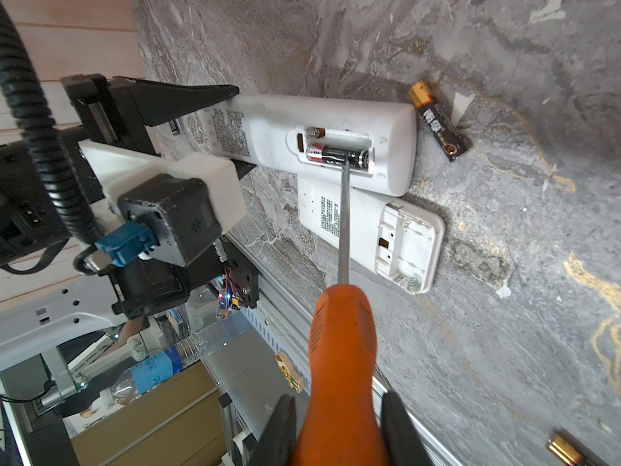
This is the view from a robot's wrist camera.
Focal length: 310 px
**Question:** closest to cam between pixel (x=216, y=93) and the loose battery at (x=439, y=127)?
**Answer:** the loose battery at (x=439, y=127)

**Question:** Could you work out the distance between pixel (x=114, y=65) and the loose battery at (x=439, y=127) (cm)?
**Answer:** 62.5 centimeters

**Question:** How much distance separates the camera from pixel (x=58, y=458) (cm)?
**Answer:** 76.8 centimeters

